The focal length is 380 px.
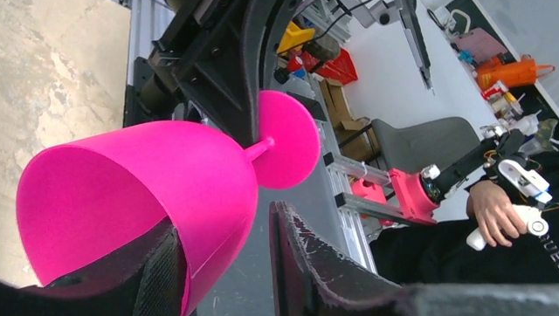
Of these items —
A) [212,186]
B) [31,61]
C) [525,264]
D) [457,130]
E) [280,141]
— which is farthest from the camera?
[457,130]

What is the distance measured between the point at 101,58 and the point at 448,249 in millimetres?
854

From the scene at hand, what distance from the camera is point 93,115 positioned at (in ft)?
1.79

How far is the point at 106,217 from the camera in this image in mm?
151

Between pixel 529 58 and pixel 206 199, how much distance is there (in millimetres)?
2882

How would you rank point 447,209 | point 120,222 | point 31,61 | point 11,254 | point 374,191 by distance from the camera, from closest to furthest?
point 120,222, point 11,254, point 31,61, point 374,191, point 447,209

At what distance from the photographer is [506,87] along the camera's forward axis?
2416mm

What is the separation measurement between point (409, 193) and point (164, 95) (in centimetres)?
74.3

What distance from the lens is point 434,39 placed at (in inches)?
104.91

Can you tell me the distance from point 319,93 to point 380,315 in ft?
3.60

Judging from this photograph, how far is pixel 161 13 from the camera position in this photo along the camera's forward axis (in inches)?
30.68

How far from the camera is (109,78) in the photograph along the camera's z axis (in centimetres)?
60.5

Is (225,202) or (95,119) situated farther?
(95,119)

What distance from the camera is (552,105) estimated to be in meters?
2.34

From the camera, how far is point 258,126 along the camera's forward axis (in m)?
0.26

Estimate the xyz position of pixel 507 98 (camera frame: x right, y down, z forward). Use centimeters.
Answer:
(141.1, -37.3, 238.3)

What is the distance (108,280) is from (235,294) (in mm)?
523

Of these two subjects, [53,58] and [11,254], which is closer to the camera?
[11,254]

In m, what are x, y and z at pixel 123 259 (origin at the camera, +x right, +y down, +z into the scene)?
(-0.037, 0.024, 0.087)

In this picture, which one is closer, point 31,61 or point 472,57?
point 31,61

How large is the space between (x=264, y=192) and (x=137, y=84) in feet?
0.99

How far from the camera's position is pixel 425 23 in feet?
8.99

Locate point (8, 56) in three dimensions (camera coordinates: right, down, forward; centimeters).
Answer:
(-37.8, -14.2, 49.3)
